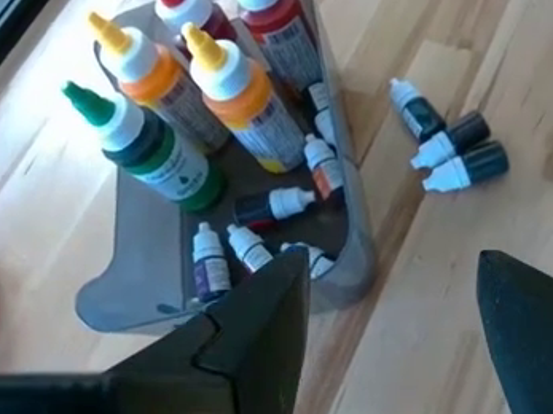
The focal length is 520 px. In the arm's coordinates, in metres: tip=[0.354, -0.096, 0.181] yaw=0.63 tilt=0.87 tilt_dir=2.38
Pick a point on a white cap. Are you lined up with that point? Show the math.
White cap: at (131, 67)
Going straight down, the gripper lands at: (447, 387)
Offset right in the image ≈ -0.146 m
Offset up in the image ≈ 0.149 m
Image right, in the arm's axes = (cos(yaw), sin(yaw)) = (cos(0.63), sin(0.63)) = (0.808, 0.589)
Image up, in the arm's axes = (-sin(yaw), cos(yaw)) = (-0.589, 0.808)
Move = offset right * image right + offset up * image up = -0.146 * (0.808, 0.589) + 0.149 * (-0.589, 0.808) = (-0.206, 0.034) m
New position = tip + move = (0.354, -0.096) + (-0.206, 0.034) = (0.148, -0.062) m
Distance to move = sqrt((-0.206)^2 + 0.034^2) = 0.209 m
Lined up (within 0.02 m)? 0.209 >= 0.02, so no
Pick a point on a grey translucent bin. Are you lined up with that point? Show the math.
Grey translucent bin: at (152, 253)
Going straight down, the gripper lands at: (447, 387)
Offset right in the image ≈ -0.180 m
Offset up in the image ≈ 0.084 m
Image right, in the arm's axes = (cos(yaw), sin(yaw)) = (cos(0.63), sin(0.63)) = (0.808, 0.589)
Image up, in the arm's axes = (-sin(yaw), cos(yaw)) = (-0.589, 0.808)
Move = offset right * image right + offset up * image up = -0.180 * (0.808, 0.589) + 0.084 * (-0.589, 0.808) = (-0.195, -0.038) m
New position = tip + move = (0.354, -0.096) + (-0.195, -0.038) = (0.159, -0.134) m
Distance to move = sqrt((-0.195)^2 + (-0.038)^2) = 0.199 m
Lined up (within 0.02 m)? 0.199 >= 0.02, so no
